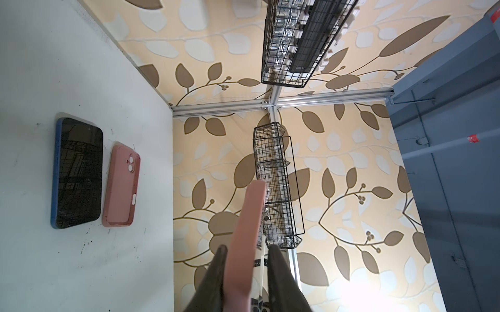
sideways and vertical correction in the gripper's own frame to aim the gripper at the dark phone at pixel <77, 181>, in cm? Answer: To line the gripper up with the dark phone at pixel <77, 181> in its own frame, it should move 25.8 cm left and 6.2 cm down.
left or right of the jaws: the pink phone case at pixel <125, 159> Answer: To center on the pink phone case at pixel <125, 159>, the arm must translate left.
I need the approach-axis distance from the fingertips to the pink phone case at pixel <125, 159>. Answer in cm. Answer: Looking down the gripper's axis, the fingertips are behind the pink phone case at pixel <125, 159> by 27.8 cm.
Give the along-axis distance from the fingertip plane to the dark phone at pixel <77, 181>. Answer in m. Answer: The along-axis distance from the fingertips to the dark phone at pixel <77, 181> works out to 0.161 m.
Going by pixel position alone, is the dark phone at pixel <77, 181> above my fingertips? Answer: Yes.
